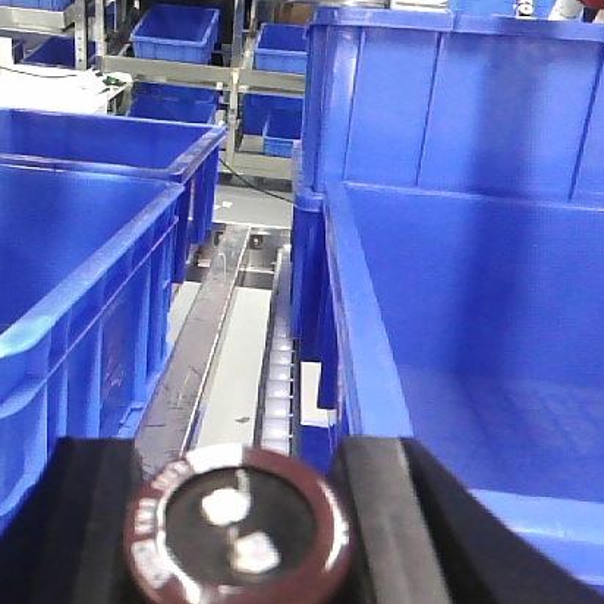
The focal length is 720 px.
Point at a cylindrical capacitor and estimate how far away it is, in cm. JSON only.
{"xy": [239, 551], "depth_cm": 8.6}
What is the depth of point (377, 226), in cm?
62.0
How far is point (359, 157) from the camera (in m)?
0.63
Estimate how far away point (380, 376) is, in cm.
27.0
